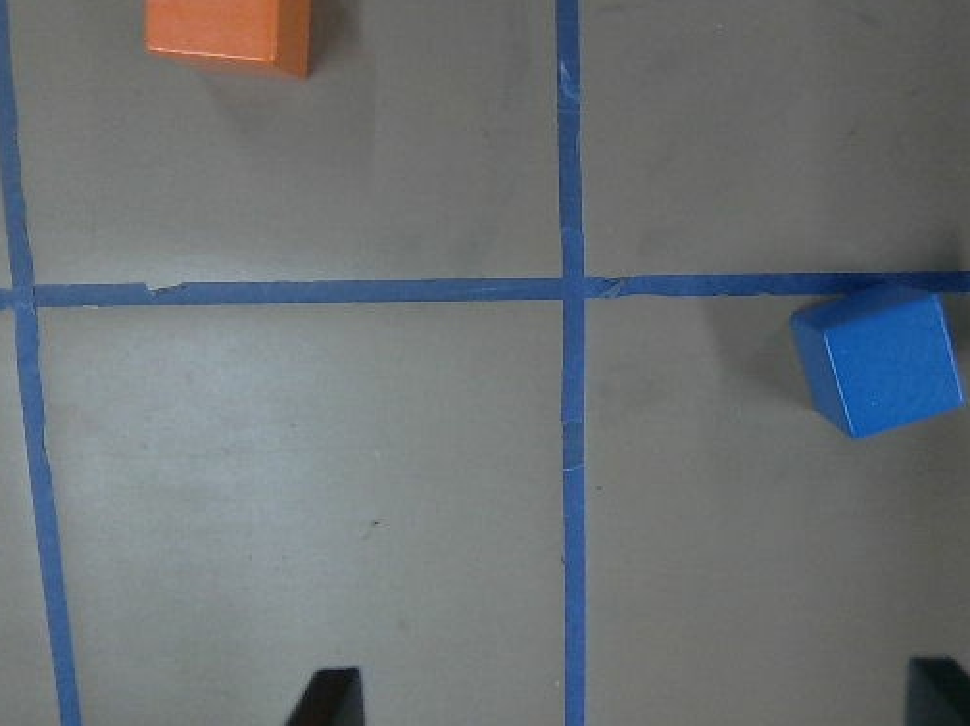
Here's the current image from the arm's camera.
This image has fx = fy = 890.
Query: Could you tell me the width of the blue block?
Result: 2.4 inches
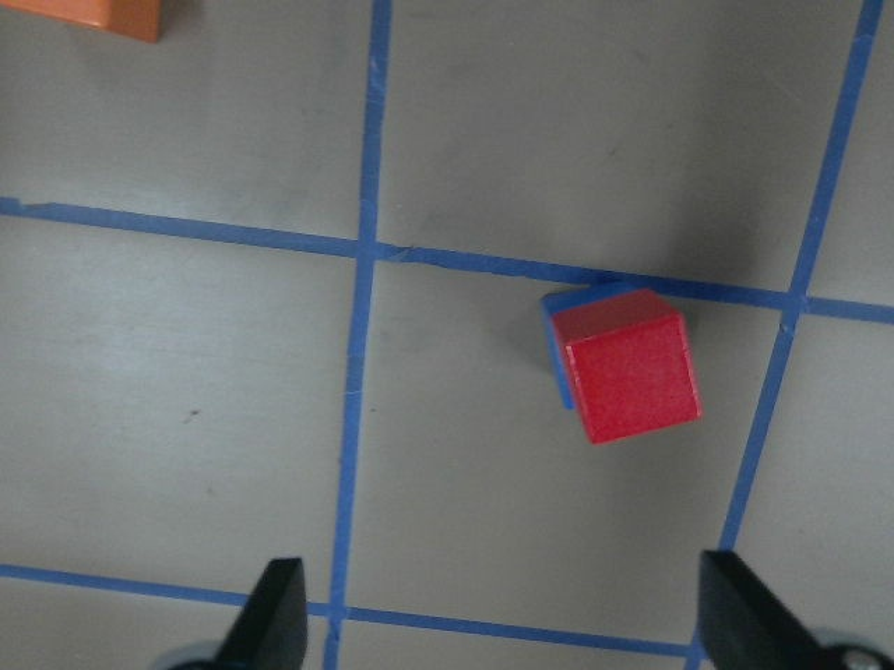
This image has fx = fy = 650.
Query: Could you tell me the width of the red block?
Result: 2.0 inches
